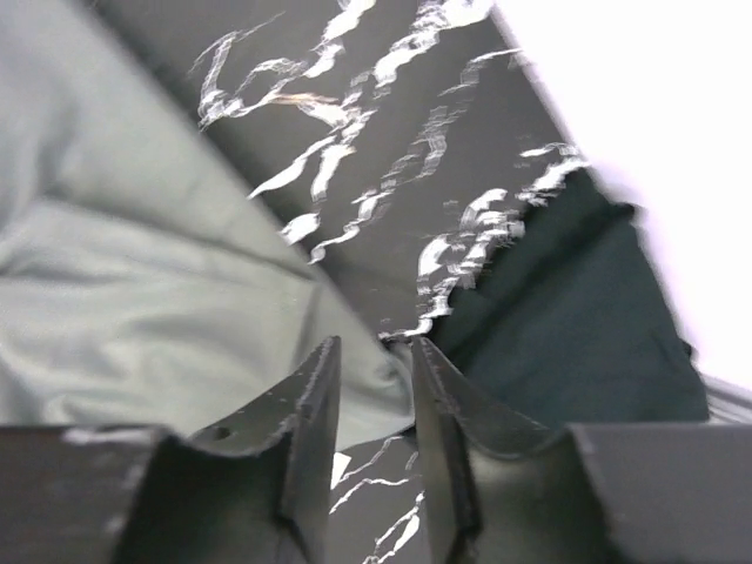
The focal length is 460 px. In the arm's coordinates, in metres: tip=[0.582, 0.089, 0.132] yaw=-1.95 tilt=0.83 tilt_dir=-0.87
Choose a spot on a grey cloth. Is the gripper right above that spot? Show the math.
Grey cloth: pixel (158, 302)
Spot straight below the gripper: (279, 292)
Offset right in the picture ≈ -0.061 m
Offset up in the picture ≈ 0.001 m
Picture right, in the arm's axes = (cos(yaw), sin(yaw)) = (cos(-1.95), sin(-1.95)) = (-0.370, -0.929)
Picture up, in the arm's axes = (-sin(yaw), cos(yaw)) = (0.929, -0.370)
Move = offset right × picture right + offset up × picture up = -0.061 × (-0.370, -0.929) + 0.001 × (0.929, -0.370) = (0.023, 0.056) m
Target = tip + move = (0.582, 0.089) + (0.023, 0.056) = (0.605, 0.145) m
Length of the move = √(0.023² + 0.056²) = 0.061 m
Lined up (within 0.02 m)? 0.061 ≥ 0.02, so no
